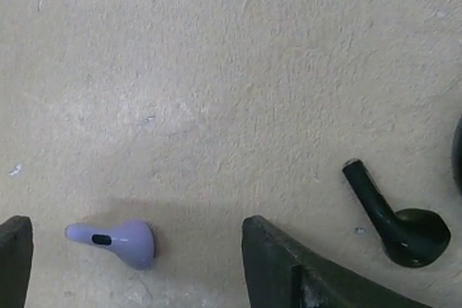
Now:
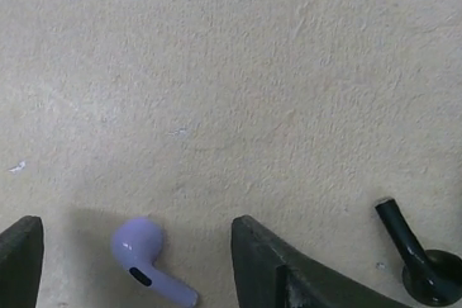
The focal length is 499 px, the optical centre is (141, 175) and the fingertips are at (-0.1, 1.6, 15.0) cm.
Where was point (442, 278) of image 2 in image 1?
[415, 237]
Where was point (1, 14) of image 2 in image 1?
out of view
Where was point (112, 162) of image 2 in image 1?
[92, 156]
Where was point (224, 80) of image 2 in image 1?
[182, 64]
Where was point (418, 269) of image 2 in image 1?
[387, 230]
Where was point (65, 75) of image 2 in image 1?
[43, 81]
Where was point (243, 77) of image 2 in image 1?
[199, 59]
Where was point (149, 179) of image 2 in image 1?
[127, 168]
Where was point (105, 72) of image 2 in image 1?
[77, 73]
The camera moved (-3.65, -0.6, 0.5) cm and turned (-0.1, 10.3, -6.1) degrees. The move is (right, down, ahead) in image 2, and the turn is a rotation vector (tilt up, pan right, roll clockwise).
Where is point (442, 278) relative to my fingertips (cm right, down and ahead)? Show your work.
Match in image 1: (415, 237)
Lens distortion: small
With the camera's turn undone = (415, 237) rotated by (0.1, -10.3, 6.1) degrees = (301, 254)
Disparity in x = 301 - 442 = -141 px
Pixels from centre = 301 - 141 = 160 px
Depth = (focal length * move right - pixels from centre * move ahead) / disparity = (499 * (-3.65) - 160 * 0.5) / (-141) = (-1821.35 - 80) / (-141) = -1901.35 / (-141) = 13.5 cm
Right of the camera ≈ 8.3 cm
Down from the camera ≈ 2.8 cm
Offset = (right, down, depth) - fingertips = (8.3, 2.8, 13.5) - (-0.1, 1.6, 15.0) = (8.4, 1.2, -1.5) cm
Between the fingers? no
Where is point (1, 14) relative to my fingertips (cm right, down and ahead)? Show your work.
Match in image 1: out of view, so can't triangulate
Depth by eye ≈ 16.2 cm
Right of the camera = (x - centre x) * depth / focal length = (1 - 141) * 16.2 / 499 = -4.5 cm
Down from the camera = (y - centre y) * depth / focal length = (14 - 175) * 16.2 / 499 = -5.2 cm
Offset = (right, down, depth) - fingertips = (-4.5, -5.2, 16.2) - (-0.1, 1.6, 15.0) = (-4.4, -6.8, 1.2) cm
Between the fingers? no
